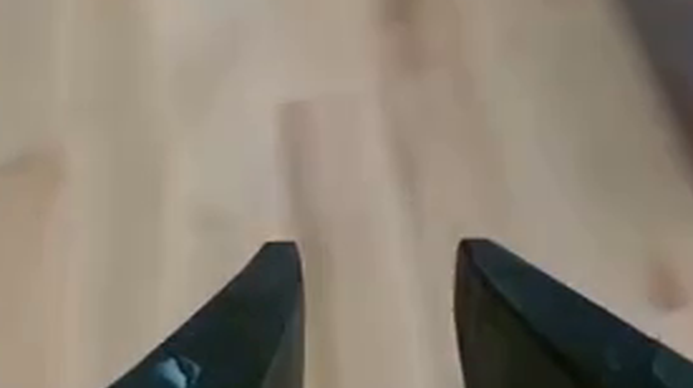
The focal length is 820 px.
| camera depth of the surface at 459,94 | 33 centimetres |
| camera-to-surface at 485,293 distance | 10 centimetres |
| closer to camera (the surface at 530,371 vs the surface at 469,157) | The surface at 530,371 |
